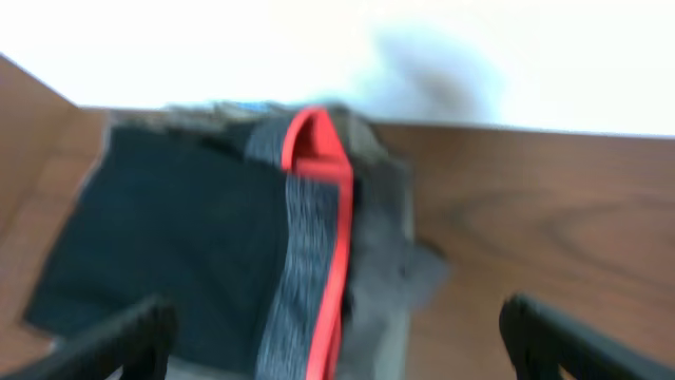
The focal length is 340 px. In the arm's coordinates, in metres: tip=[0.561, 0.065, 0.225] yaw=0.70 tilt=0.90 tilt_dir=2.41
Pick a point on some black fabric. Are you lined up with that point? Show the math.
Black fabric: at (174, 232)
Going straight down, the gripper lands at: (379, 335)
Gap right in the picture ≈ -0.148 m
Gap up in the picture ≈ 0.068 m
Picture right, in the arm's axes = (cos(yaw), sin(yaw)) = (cos(0.70), sin(0.70)) = (0.765, 0.644)
Picture up, in the arm's axes = (-sin(yaw), cos(yaw)) = (-0.644, 0.765)
Move = gap right × picture right + gap up × picture up = -0.148 × (0.765, 0.644) + 0.068 × (-0.644, 0.765) = (-0.157, -0.043) m
New position = tip + move = (0.561, 0.065) + (-0.157, -0.043) = (0.404, 0.022) m
Length of the move = √((-0.157)² + (-0.043)²) = 0.163 m
Lined up (within 0.02 m)? 0.163 ≥ 0.02, so no
